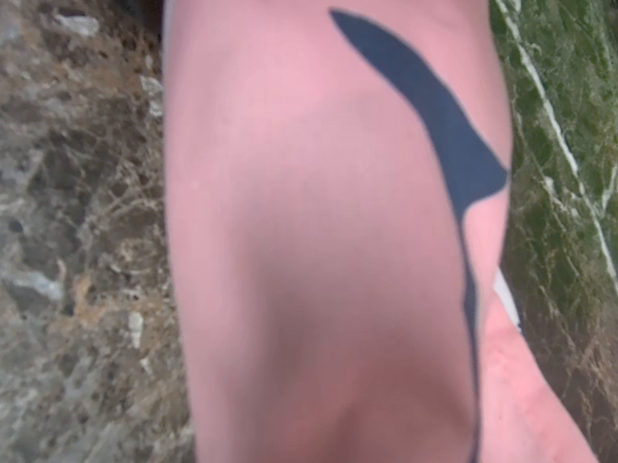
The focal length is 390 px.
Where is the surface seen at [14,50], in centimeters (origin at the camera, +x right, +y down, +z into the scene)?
(-7.0, -4.0, 10.3)

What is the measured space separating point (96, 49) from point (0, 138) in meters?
0.03

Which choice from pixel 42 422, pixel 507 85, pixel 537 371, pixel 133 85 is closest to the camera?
pixel 42 422

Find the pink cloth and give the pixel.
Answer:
(325,257)

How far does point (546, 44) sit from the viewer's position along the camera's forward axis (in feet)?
0.68

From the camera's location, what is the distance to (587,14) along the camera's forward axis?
0.769 ft

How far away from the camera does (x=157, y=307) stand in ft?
0.32

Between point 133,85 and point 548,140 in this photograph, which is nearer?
point 133,85

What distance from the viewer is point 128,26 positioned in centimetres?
11.6

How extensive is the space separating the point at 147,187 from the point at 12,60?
40mm

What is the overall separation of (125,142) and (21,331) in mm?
48

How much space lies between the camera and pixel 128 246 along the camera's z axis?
0.10m

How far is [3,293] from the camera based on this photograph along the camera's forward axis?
0.09m

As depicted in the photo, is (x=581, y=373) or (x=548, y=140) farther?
(x=548, y=140)

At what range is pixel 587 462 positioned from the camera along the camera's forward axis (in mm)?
133

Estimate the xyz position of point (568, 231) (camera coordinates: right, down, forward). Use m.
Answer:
(0.123, 0.000, 0.175)

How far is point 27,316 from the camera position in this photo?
0.09 metres

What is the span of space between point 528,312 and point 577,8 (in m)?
0.19
